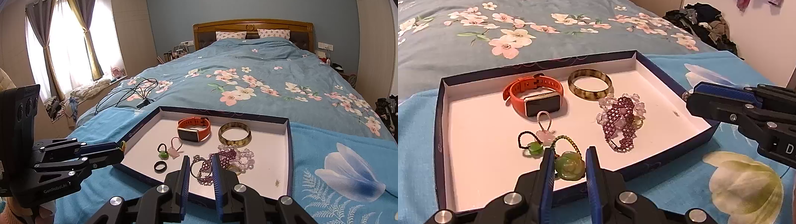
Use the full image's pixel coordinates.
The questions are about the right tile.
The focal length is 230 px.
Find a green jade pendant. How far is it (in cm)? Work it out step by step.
Position in the image: (570, 167)
Edges: (570, 151), (570, 181)
Size in pixels = 181 - 151 = 30 px
Physical size: about 1.7 cm
Distance from the camera = focal length * physical size / size in pixels = 230 * 1.7 / 30 = 13.0 cm
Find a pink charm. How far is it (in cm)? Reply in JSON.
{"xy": [545, 135], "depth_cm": 23.4}
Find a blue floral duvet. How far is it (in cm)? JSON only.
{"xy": [491, 12], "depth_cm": 75.7}
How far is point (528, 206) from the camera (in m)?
0.078
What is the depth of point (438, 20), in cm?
60.0
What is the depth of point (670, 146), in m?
0.240
